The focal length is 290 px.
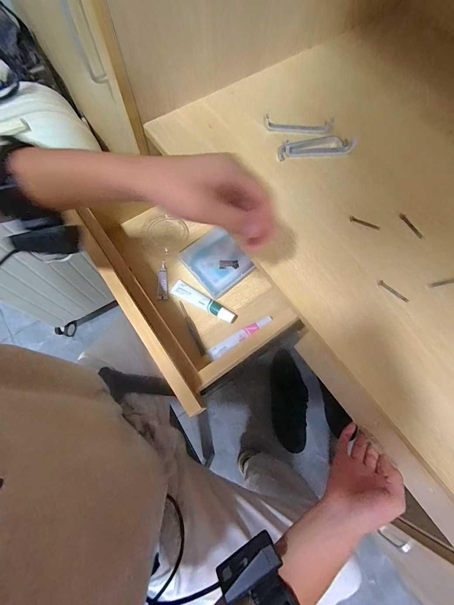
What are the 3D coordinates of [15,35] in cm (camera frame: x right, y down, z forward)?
(-45.7, -57.8, 61.8)

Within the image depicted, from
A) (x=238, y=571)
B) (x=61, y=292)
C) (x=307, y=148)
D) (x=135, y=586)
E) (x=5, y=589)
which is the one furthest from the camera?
(x=61, y=292)

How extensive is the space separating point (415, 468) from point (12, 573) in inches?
16.74

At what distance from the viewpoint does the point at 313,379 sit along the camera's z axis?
1.024 m

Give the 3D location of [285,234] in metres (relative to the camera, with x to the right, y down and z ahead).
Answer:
(0.077, -0.090, 0.376)

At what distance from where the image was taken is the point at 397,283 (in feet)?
1.157

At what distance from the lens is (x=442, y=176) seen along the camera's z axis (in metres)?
0.405

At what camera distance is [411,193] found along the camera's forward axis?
15.46 inches

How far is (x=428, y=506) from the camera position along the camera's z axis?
38.2cm

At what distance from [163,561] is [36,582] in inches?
13.42

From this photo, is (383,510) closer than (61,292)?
Yes

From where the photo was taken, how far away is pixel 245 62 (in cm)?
46.4

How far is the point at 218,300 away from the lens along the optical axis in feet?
1.613

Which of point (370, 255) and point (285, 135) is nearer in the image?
point (370, 255)

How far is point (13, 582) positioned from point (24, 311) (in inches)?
33.05

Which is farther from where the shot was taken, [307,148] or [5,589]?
[307,148]

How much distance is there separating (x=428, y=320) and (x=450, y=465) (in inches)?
6.01

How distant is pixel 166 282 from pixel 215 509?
0.392 metres

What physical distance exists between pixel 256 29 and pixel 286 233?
0.333 meters

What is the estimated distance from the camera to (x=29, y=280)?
74.1cm

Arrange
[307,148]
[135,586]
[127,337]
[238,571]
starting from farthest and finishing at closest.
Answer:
1. [127,337]
2. [307,148]
3. [238,571]
4. [135,586]

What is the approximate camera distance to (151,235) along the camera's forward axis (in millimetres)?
534

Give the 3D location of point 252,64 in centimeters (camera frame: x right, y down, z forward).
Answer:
(4.2, -39.5, 47.5)
